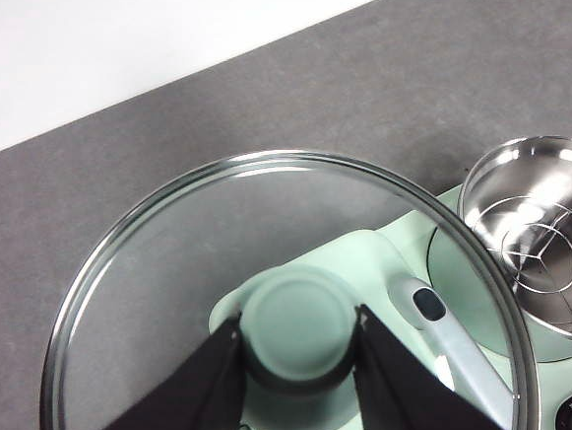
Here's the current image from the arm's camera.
Prompt: What's the depth of the spot at (22,293) in this frame? No need to be exact.
Response: 45 cm

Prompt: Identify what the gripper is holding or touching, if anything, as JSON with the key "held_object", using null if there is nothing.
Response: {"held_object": "green knob of a clear lid"}

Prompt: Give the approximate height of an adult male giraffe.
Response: An adult male giraffe stands roughly 5 to 5.5 metres tall.

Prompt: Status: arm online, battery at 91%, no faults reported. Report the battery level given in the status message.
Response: 91%

Prompt: Distance of the chrome handle at pixel (450,343) from the lens? No need to be exact.
Response: 29 cm

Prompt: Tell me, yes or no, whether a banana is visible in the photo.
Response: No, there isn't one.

Prompt: Give the depth of the spot at pixel (540,245) relative to the camera. No need to be exact.
Response: 39 cm

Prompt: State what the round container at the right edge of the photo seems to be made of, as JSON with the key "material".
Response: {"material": "metal"}

